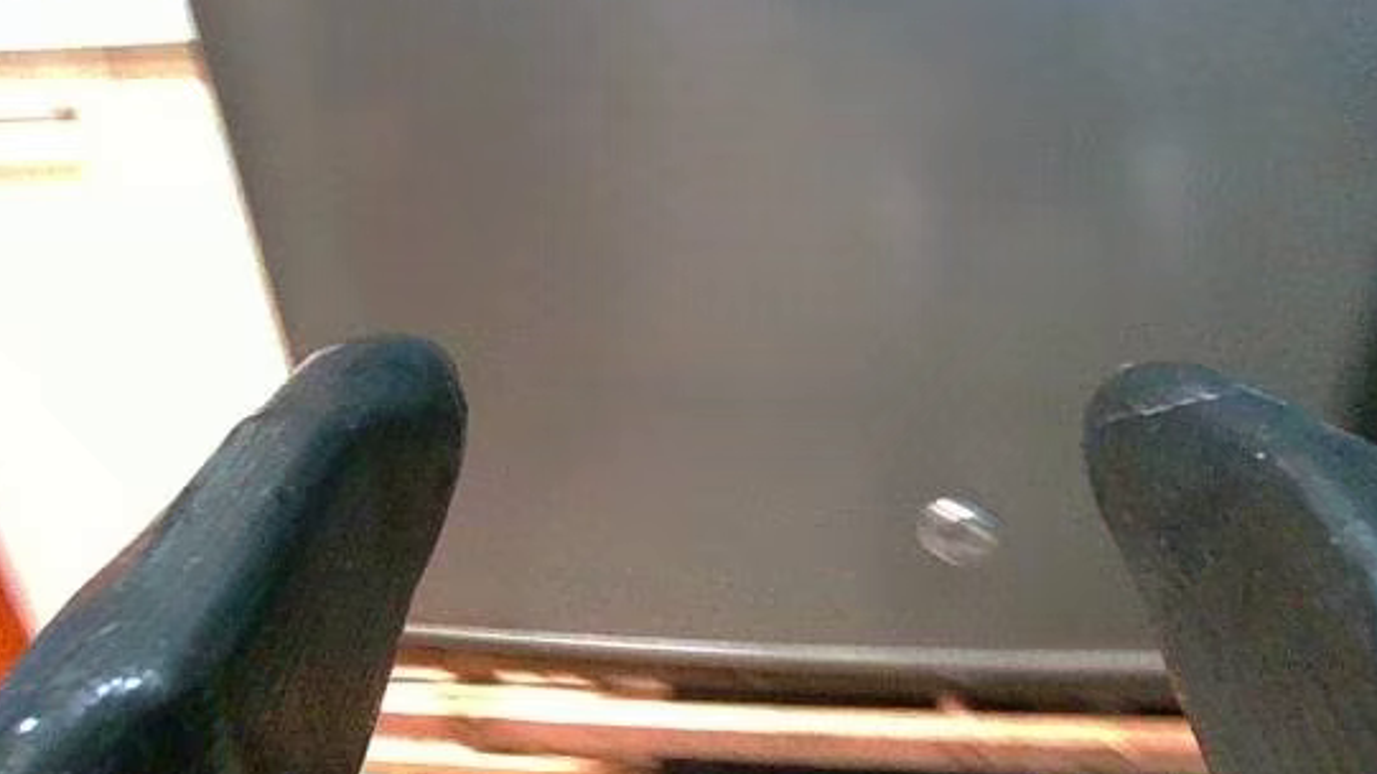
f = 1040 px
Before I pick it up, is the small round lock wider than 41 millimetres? No
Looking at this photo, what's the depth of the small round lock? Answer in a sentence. The distance between the lens and the small round lock is 310 millimetres.
